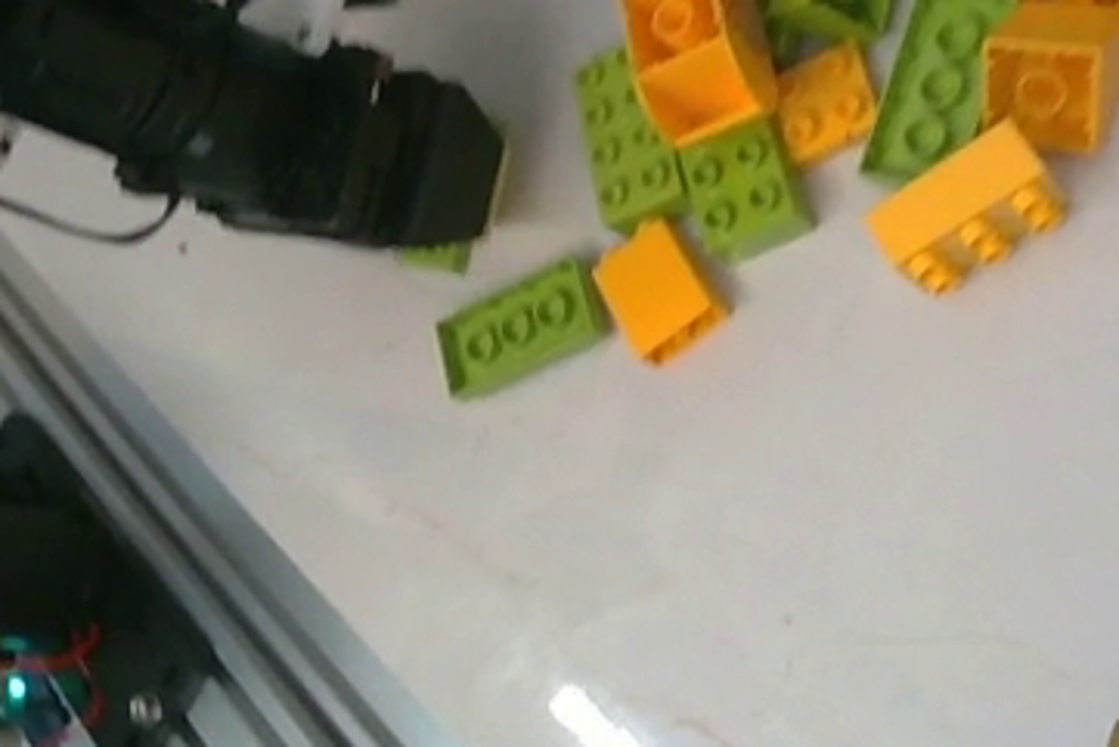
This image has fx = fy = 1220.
3D distance between the lime-green brick at (745,196) and the lime green brick at (540,320): 8.8 centimeters
the orange lego at (987,196) aperture needed: 3.2 centimeters
the orange lego at (987,196) camera depth: 33.0 centimeters
longest side of the orange lego at (987,196): 4.6 centimeters
the lime-green brick at (745,196) aperture needed: 3.5 centimeters
